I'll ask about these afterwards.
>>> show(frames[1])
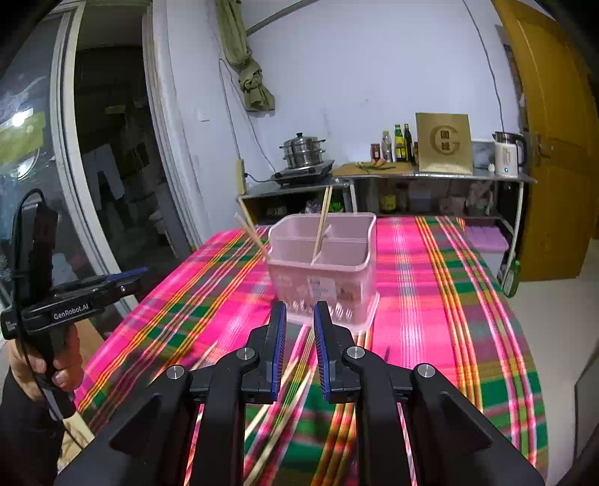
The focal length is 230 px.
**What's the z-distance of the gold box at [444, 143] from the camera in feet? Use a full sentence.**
The estimated depth of the gold box at [444, 143] from the camera is 2.8 feet.

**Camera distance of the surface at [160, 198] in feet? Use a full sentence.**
The camera sees the surface at [160, 198] at a depth of 5.7 feet.

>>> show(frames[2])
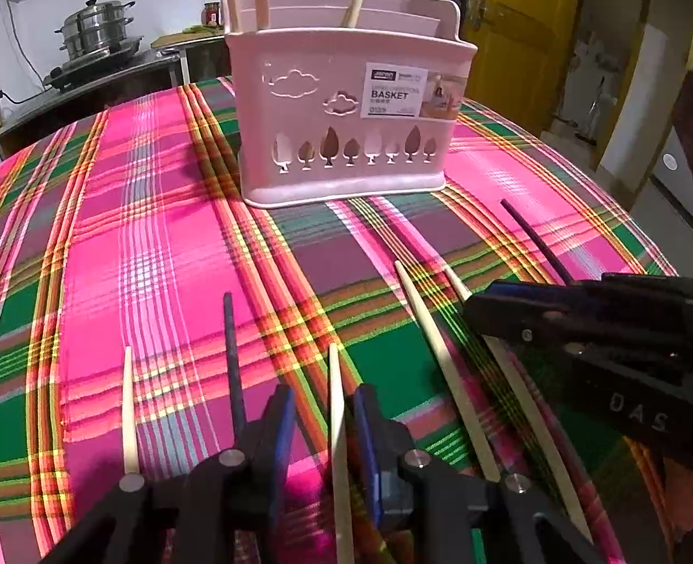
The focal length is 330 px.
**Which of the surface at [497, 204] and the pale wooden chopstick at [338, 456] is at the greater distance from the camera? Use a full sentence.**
Depth comparison of the surface at [497, 204] and the pale wooden chopstick at [338, 456]: the farther is the surface at [497, 204].

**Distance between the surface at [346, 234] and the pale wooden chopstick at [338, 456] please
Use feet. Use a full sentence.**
The 3D distance between the surface at [346, 234] and the pale wooden chopstick at [338, 456] comes to 0.4 feet.

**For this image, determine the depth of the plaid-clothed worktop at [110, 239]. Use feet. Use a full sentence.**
The estimated depth of the plaid-clothed worktop at [110, 239] from the camera is 0.6 feet.

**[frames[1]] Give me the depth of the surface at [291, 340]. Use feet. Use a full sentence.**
Seen from the camera, the surface at [291, 340] lies at a depth of 1.0 feet.

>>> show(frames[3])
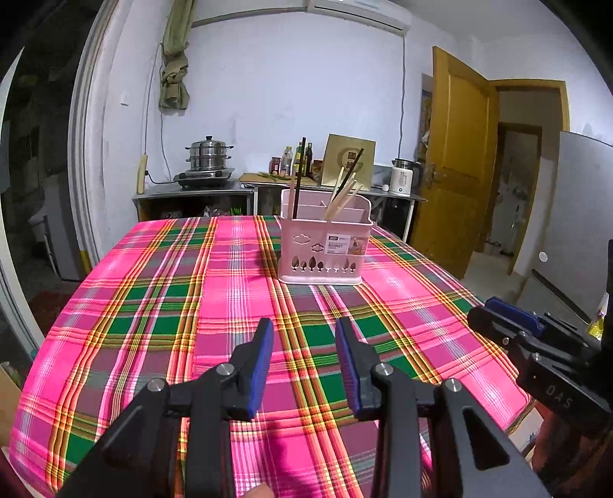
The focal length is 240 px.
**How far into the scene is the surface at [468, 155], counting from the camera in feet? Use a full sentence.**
The estimated depth of the surface at [468, 155] from the camera is 4.5 feet.

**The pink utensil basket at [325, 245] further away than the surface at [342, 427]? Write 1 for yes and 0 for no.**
1

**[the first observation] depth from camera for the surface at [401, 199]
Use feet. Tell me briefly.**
The depth of the surface at [401, 199] is 4.6 feet.

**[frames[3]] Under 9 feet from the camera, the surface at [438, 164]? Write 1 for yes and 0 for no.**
1

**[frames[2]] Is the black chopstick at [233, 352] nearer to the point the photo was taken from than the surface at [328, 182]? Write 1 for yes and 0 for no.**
1

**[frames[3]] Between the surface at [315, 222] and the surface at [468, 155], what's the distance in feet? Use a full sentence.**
A string stretched from the surface at [315, 222] to the surface at [468, 155] would measure 6.0 feet.

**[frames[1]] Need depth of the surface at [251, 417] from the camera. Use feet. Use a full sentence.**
Looking through the camera, the surface at [251, 417] is about 0.7 feet away.

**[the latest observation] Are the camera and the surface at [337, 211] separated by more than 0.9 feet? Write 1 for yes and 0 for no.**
1

